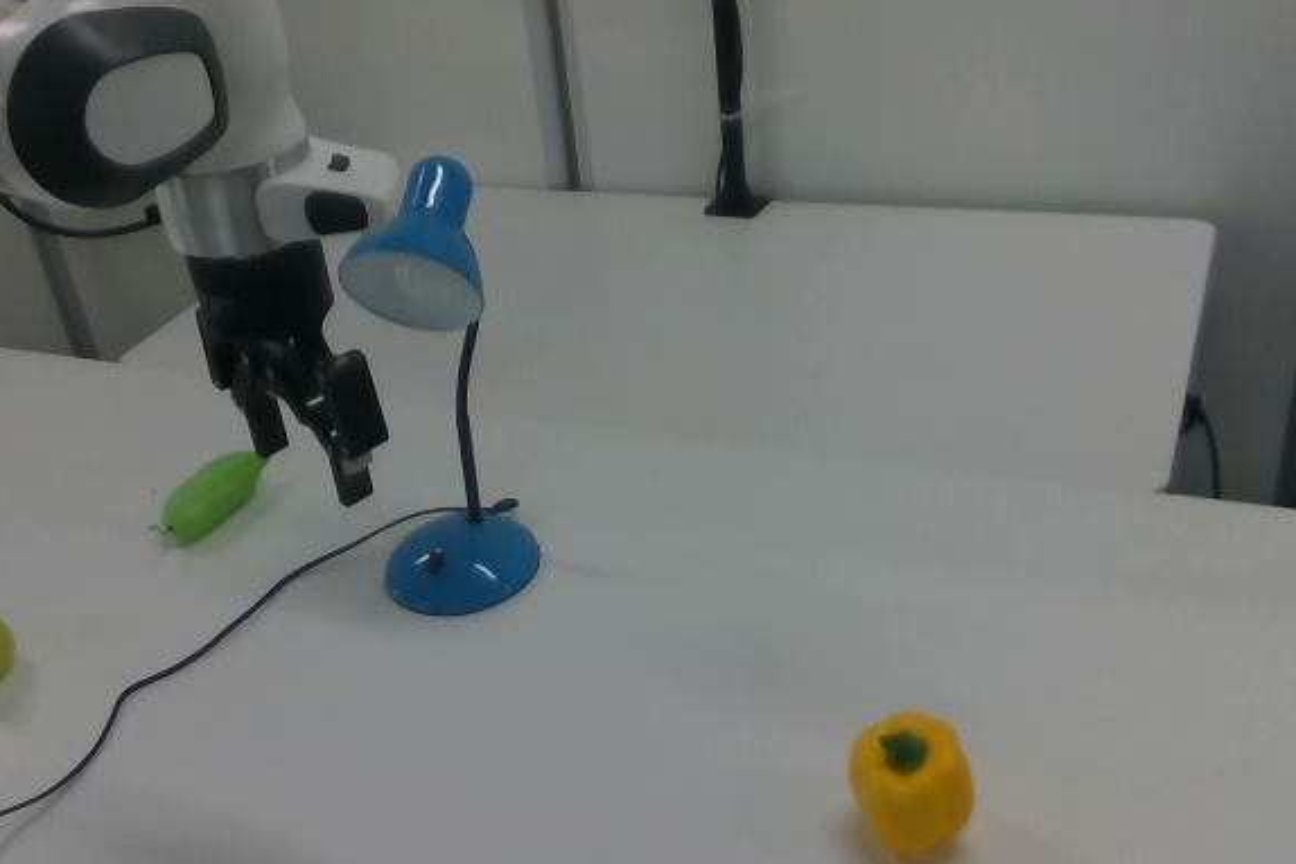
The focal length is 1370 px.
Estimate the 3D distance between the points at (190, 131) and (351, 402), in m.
0.180
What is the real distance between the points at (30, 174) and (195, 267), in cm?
14.1
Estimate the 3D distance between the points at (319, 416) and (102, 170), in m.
0.210
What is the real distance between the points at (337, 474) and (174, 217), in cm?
17.5
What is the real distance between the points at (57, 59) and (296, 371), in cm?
23.0
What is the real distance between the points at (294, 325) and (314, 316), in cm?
1.4
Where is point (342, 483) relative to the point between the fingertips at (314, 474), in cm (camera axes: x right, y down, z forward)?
2.5, 0.6, -4.7
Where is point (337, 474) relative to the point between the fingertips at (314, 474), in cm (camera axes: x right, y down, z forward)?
2.3, 0.0, -5.1
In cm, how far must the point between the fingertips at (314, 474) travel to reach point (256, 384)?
6.7
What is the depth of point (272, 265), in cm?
74.8
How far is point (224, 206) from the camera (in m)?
0.716
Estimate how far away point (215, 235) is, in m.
0.726
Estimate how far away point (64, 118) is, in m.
0.610
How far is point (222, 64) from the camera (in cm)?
67.7
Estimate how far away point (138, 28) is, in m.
0.628
